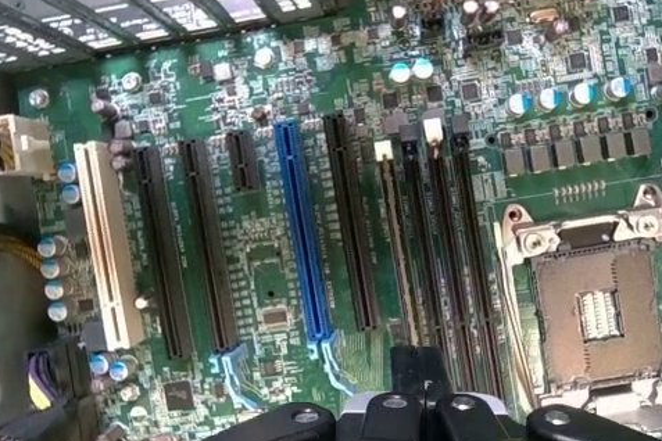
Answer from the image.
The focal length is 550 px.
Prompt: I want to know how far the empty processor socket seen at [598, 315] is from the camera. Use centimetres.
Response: 22.7 cm.

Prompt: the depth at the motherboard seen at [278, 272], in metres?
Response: 0.234 m.

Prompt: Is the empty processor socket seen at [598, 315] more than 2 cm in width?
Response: Yes.

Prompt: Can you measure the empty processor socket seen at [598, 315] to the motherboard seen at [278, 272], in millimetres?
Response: 136 mm.

